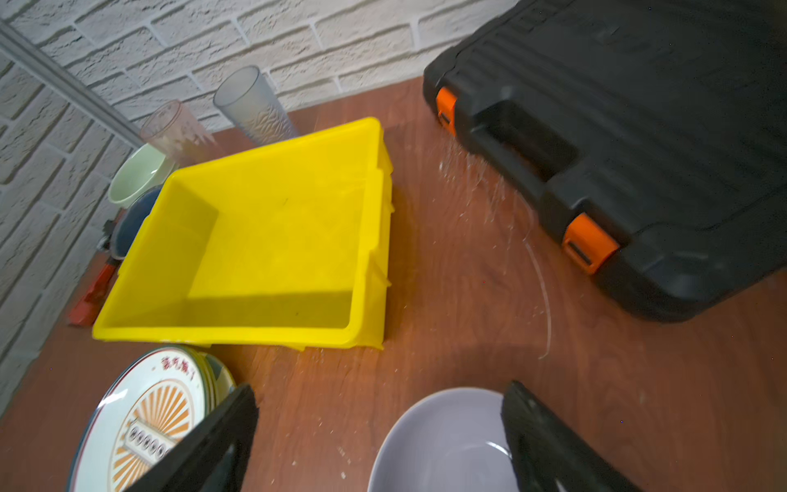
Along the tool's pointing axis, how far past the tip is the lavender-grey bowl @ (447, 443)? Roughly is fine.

about 3 inches

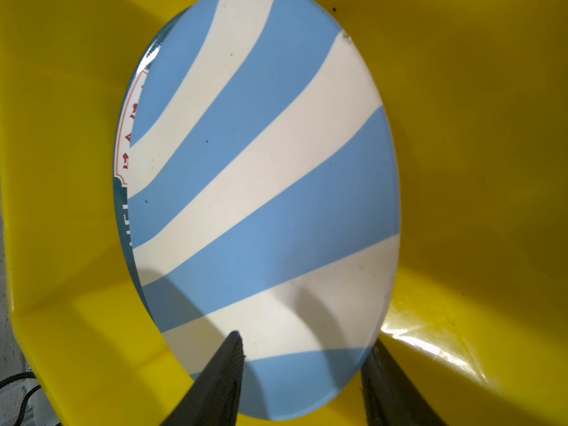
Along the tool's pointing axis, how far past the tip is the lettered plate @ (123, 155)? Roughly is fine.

about 5 inches

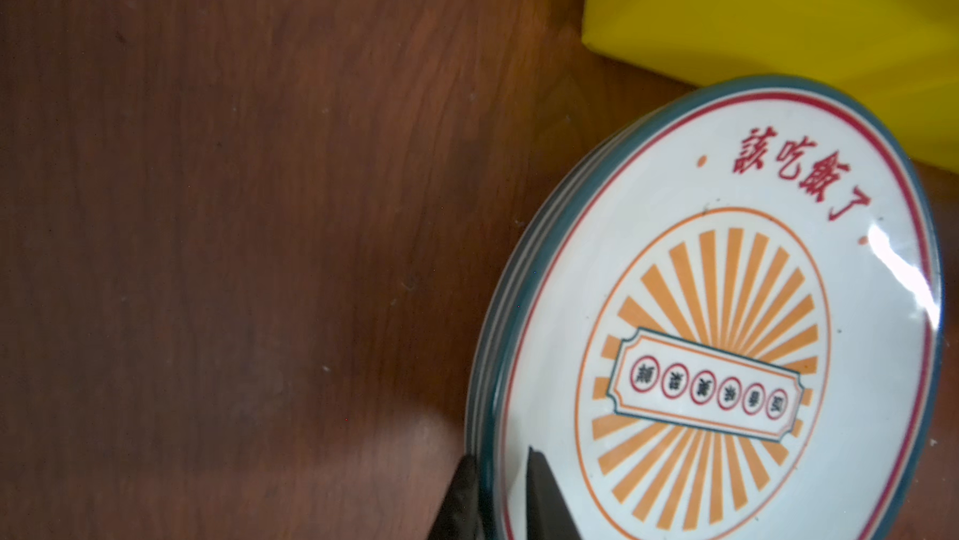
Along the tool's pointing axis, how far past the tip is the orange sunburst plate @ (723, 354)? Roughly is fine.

about 2 inches

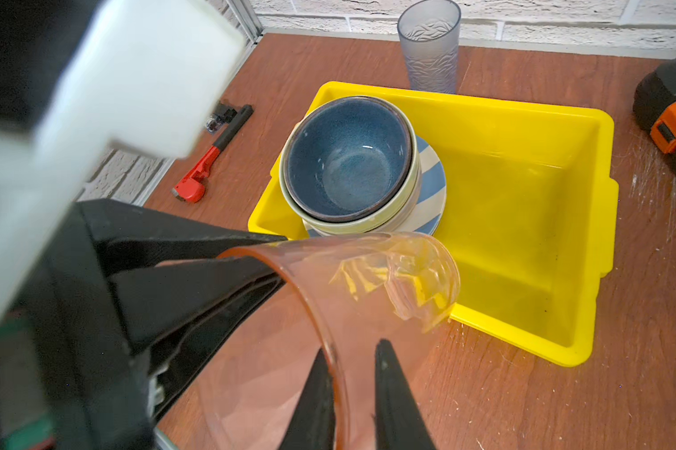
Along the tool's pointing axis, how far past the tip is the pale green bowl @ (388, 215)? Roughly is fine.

about 8 inches

